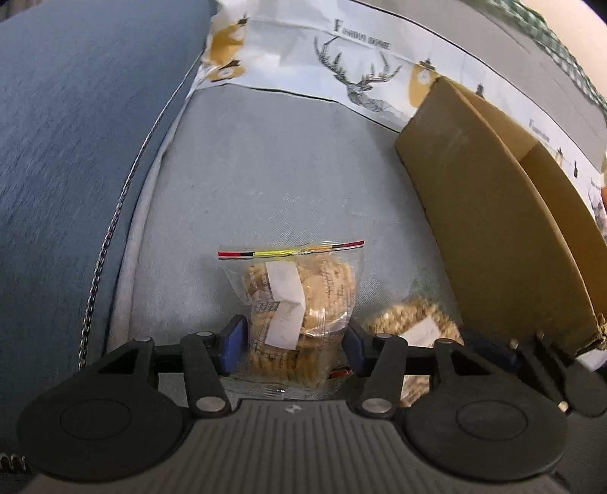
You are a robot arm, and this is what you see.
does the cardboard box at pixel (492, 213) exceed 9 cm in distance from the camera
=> Yes.
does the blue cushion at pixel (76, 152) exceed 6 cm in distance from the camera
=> Yes.
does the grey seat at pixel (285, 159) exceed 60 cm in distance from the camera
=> No.
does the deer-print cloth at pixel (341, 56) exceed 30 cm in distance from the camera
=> Yes.
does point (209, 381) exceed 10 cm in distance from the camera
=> No.
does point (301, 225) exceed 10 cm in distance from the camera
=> Yes.
